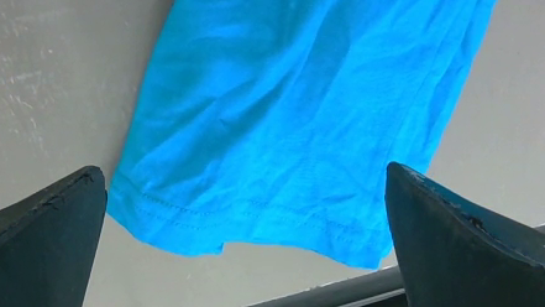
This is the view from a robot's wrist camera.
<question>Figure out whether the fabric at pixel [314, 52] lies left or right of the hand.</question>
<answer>Right.</answer>
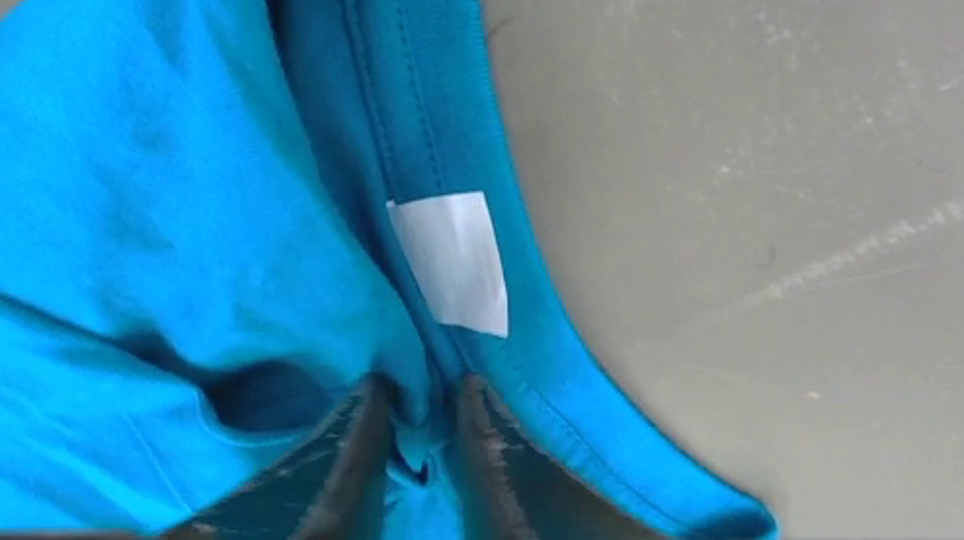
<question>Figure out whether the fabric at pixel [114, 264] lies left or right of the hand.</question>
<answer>Left.</answer>
